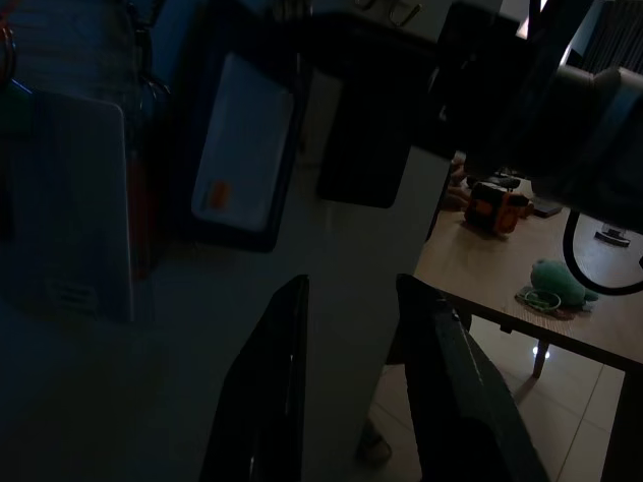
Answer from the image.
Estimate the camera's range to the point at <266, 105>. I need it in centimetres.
21.1 cm.
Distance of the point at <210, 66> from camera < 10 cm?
No.
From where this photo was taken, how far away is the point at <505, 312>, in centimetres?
53.1 cm.
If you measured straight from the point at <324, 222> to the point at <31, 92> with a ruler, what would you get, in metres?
0.215 m.
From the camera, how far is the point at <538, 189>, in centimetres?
19.3 cm.
